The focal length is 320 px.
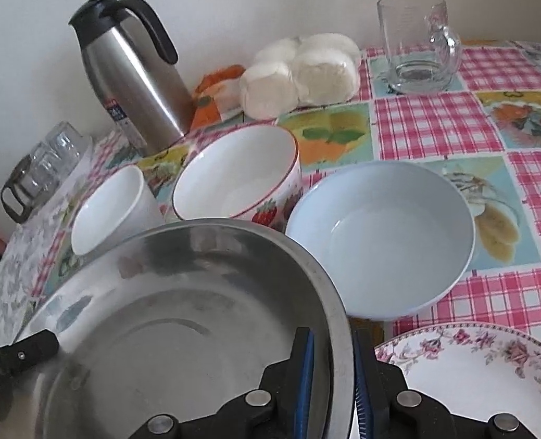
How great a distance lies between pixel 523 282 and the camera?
0.166 m

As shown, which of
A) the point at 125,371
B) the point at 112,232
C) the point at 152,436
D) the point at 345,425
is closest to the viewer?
the point at 152,436

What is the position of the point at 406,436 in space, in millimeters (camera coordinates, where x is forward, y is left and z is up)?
(60, -31, -53)

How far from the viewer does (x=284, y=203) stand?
9.36 inches

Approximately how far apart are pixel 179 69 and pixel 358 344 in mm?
632

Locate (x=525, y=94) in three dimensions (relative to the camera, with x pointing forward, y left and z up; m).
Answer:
(0.274, -0.294, 0.165)

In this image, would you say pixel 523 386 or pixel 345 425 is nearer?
pixel 345 425

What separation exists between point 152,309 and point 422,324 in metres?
0.173

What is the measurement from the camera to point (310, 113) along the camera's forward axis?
1.234ft

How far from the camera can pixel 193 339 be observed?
0.164 m

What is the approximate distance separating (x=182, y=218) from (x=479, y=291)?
222 mm

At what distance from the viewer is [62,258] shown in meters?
0.425

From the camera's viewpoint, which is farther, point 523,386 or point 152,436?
point 523,386

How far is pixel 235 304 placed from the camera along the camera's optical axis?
0.164 m

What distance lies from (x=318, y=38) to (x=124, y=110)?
0.942 feet

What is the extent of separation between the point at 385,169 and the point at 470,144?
0.389 feet

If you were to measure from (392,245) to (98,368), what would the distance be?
0.214 m

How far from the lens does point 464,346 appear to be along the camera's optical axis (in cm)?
14.7

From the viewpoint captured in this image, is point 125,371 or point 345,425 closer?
point 345,425

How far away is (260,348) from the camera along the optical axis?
0.475 ft

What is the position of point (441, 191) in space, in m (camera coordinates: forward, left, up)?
(0.192, -0.113, 0.021)

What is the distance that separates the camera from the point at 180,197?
0.269 meters

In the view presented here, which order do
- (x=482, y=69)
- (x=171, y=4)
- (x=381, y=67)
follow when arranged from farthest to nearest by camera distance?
(x=171, y=4) > (x=381, y=67) > (x=482, y=69)
